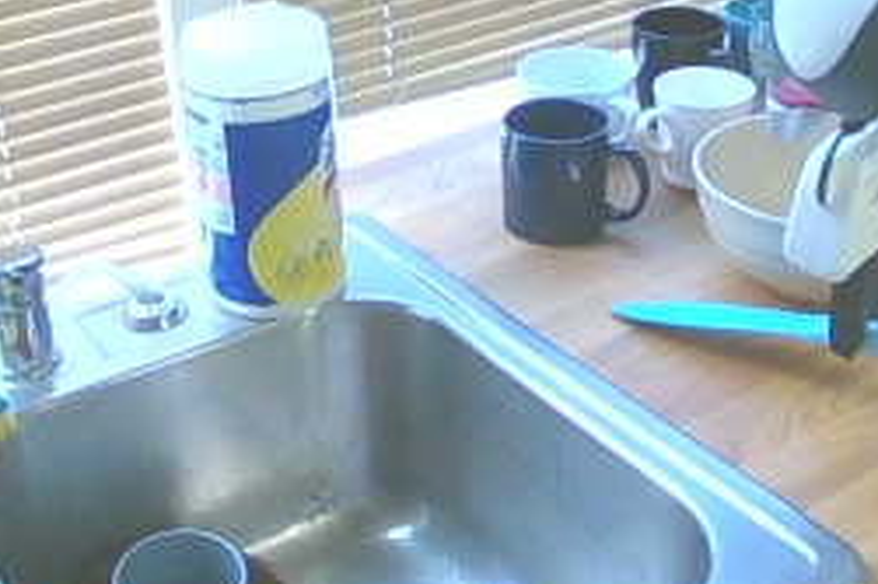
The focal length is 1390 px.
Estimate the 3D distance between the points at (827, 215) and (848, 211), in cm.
1.2
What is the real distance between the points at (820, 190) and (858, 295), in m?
0.13
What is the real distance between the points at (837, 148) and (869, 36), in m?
0.14
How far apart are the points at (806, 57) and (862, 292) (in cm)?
24.9
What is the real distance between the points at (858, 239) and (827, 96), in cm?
15.0
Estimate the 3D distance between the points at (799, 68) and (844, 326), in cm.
27.3
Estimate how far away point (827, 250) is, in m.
0.76
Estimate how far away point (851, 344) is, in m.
0.87
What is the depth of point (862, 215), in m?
0.77
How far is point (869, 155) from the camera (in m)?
0.76
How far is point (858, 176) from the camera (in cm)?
74.7
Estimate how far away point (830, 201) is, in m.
0.76
